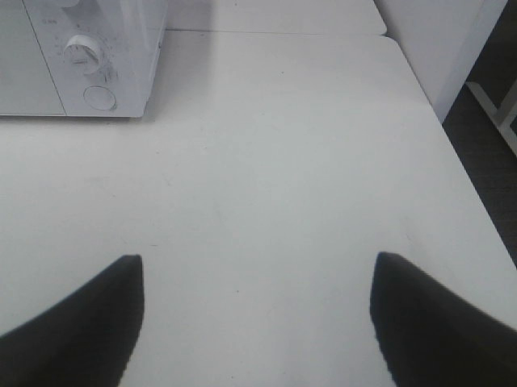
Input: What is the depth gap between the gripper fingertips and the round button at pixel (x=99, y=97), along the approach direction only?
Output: 0.385m
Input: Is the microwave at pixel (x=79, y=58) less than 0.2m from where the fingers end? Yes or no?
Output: no
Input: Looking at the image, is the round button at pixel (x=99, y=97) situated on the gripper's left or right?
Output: left
